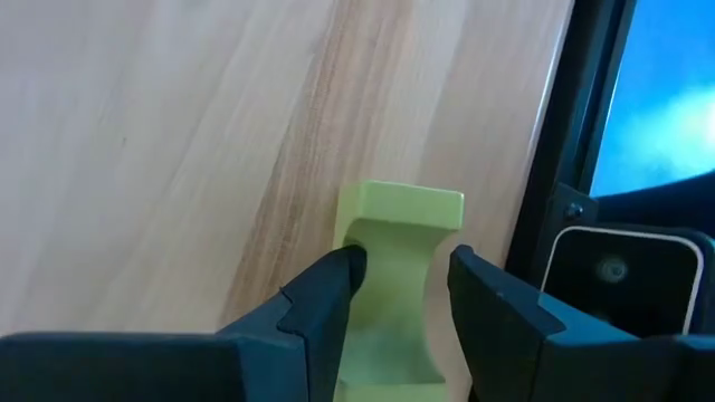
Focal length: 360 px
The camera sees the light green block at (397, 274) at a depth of 4.0 inches.
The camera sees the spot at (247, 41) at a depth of 3.7 inches.
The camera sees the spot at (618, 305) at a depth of 4.4 inches.
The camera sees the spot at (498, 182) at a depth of 4.6 inches.
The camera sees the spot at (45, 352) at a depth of 1.4 inches.
